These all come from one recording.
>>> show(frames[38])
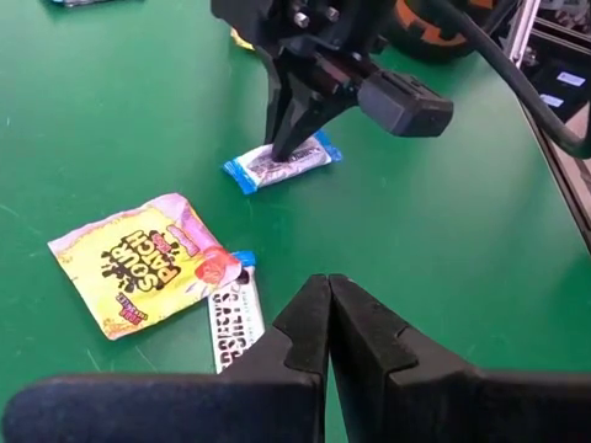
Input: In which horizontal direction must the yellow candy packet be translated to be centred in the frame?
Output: right
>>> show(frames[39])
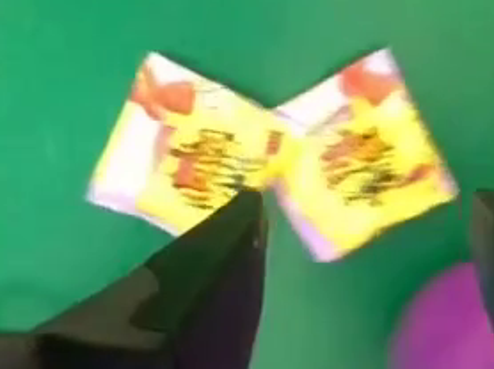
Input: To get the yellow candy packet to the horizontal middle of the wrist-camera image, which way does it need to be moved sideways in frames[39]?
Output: left
